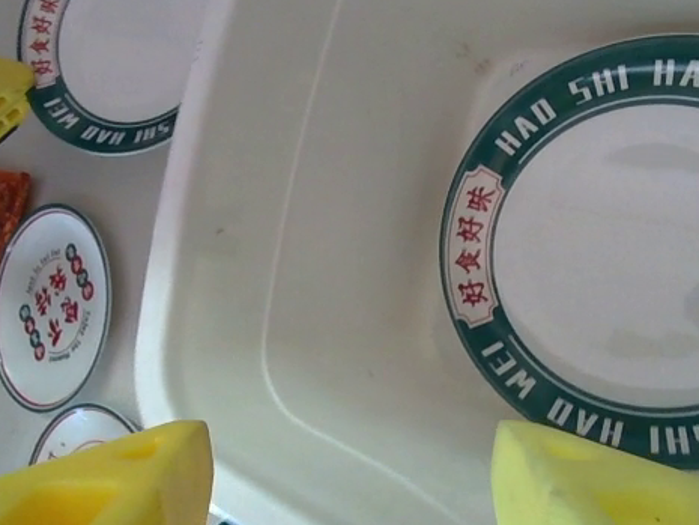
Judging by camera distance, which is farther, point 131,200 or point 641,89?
point 131,200

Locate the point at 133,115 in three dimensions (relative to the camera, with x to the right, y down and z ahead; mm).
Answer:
(-180, -123, 484)

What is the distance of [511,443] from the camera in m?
0.086

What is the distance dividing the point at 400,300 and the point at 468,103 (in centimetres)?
11.5

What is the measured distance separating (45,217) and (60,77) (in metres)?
0.133

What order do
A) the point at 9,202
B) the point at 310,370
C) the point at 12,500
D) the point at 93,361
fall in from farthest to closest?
the point at 9,202 → the point at 93,361 → the point at 310,370 → the point at 12,500

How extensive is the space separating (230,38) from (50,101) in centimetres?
41.3

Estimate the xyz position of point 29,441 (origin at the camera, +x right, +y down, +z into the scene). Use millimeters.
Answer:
(-288, 161, 530)

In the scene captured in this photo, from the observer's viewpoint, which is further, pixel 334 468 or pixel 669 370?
pixel 669 370

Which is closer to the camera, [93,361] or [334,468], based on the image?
[334,468]

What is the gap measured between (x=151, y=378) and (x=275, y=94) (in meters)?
0.109

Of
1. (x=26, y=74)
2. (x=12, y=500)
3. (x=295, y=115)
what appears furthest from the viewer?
(x=26, y=74)

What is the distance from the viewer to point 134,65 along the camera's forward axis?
0.489 meters

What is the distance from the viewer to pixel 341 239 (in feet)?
0.855

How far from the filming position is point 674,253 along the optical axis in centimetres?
26.2

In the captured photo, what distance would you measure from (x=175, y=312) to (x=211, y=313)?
1.5 centimetres

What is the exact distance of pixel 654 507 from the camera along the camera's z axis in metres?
0.073

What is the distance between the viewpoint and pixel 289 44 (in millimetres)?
212

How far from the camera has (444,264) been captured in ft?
0.970

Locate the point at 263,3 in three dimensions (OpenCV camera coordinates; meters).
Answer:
(-0.029, -0.089, 0.199)

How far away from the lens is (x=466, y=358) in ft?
1.040

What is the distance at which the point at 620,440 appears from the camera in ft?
0.828

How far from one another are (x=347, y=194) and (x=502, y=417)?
0.140 meters
